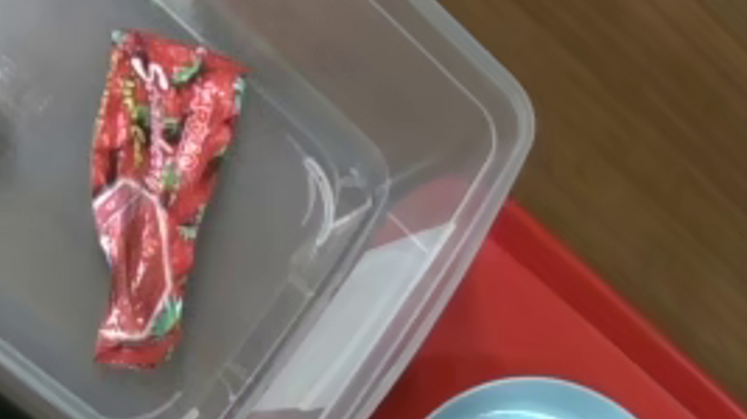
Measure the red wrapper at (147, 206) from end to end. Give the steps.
Actual span ≈ 13.3 cm
Edges: (112, 365), (184, 43)
Span in the image = sqrt((184 - 112)^2 + (365 - 43)^2) = 330 px
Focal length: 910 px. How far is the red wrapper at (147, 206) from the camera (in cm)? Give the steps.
Distance from the camera = focal length * actual span / span in the image = 910 * 13.3 / 330 = 36.7 cm
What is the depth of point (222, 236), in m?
0.37
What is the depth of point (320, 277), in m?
0.38
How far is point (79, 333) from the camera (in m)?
0.34
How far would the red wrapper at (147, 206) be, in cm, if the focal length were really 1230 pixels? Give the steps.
Distance from the camera = focal length * actual span / span in the image = 1230 * 13.3 / 330 = 49.6 cm
